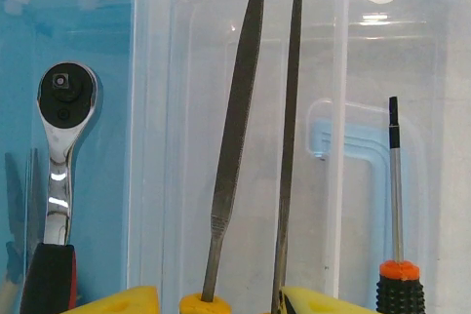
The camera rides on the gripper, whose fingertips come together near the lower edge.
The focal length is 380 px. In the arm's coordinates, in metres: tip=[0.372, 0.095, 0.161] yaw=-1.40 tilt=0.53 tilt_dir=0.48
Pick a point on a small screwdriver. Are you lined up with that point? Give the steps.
Small screwdriver: pixel (400, 288)
Spot straight below the gripper: (259, 228)
Offset right in the picture ≈ 0.049 m
Offset up in the picture ≈ -0.002 m
Picture right, in the arm's axes = (cos(yaw), sin(yaw)) = (cos(-1.40), sin(-1.40)) = (0.170, -0.985)
Picture up, in the arm's axes = (-sin(yaw), cos(yaw)) = (0.985, 0.170)
Move = offset right · picture right + offset up · picture up = 0.049 · (0.170, -0.985) + (-0.002) · (0.985, 0.170) = (0.006, -0.049) m
Goal = tip + move = (0.372, 0.095) + (0.006, -0.049) = (0.378, 0.046) m
Distance to move = √(0.006² + (-0.049)²) = 0.049 m
Lined up (within 0.02 m)? 0.049 ≥ 0.02, so no
